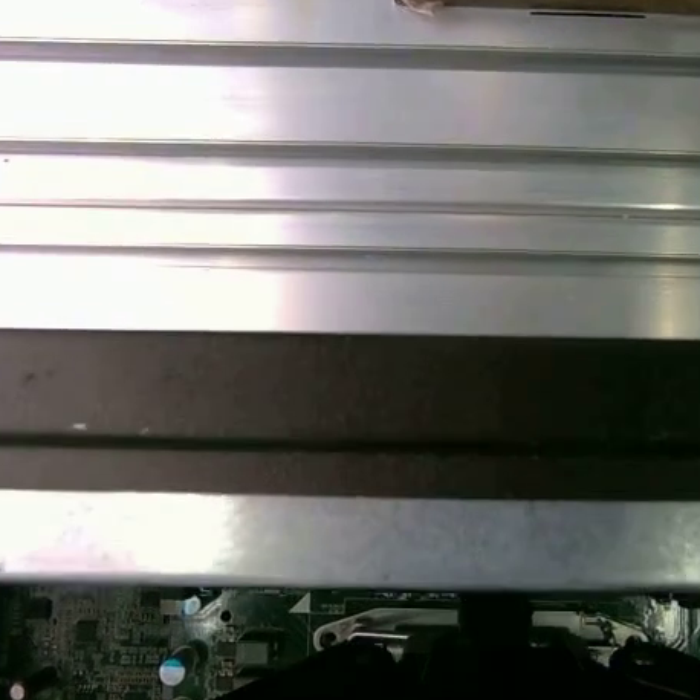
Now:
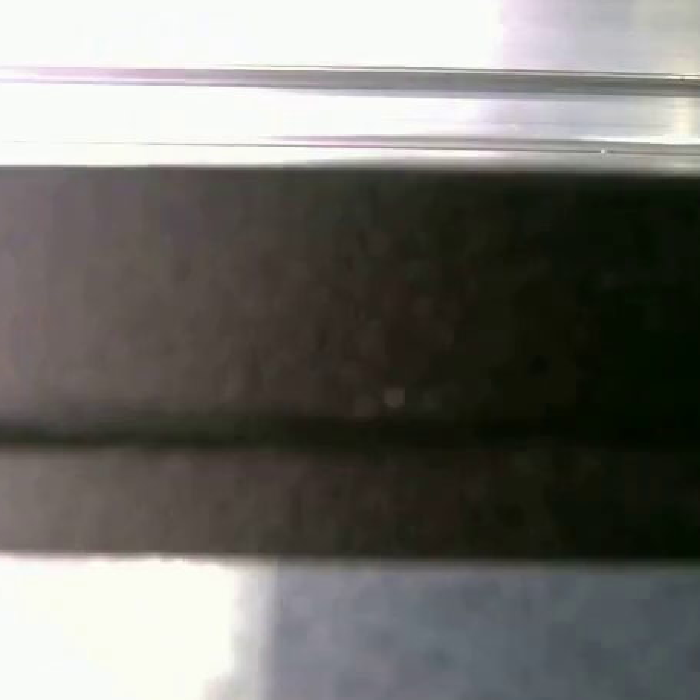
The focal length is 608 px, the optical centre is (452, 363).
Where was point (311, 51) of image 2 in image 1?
[372, 131]
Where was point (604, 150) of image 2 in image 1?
[626, 217]
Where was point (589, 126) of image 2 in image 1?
[612, 195]
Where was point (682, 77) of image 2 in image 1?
[692, 154]
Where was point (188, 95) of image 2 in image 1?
[265, 169]
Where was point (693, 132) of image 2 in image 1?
out of view
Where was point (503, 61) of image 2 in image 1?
[538, 141]
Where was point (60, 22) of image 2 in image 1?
[157, 108]
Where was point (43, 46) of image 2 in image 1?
[141, 128]
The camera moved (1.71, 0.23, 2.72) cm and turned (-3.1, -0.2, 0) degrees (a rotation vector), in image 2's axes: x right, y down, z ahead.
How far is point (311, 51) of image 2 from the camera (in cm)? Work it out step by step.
Same point in image 1: (372, 131)
Lens distortion: small
With the camera's turn undone = (372, 131) rotated by (3.1, 0.2, 0) degrees = (372, 93)
Shift in x = 372 - 311 = 61 px
Pixels from centre = 372 - 452 = -80 px
Depth = (focal length · move right - pixels from centre · move ahead) / shift = (608 · 1.71 - (-80) · 2.72) / 61 = (1039.68 - (-217.6)) / 61 = 1257.28 / 61 = 20.6 cm
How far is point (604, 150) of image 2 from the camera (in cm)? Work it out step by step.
Same point in image 1: (626, 217)
Lens distortion: small
With the camera's turn undone = (626, 217) rotated by (3.1, 0.2, 0) degrees = (631, 182)
Shift in y = 182 - 150 = 32 px
Pixels from centre = 182 - 363 = -181 px
Depth = (focal length · move down - pixels from centre · move ahead) / shift = (608 · 0.23 - (-181) · 2.72) / 32 = (139.84 - (-492.32)) / 32 = 632.16 / 32 = 19.8 cm
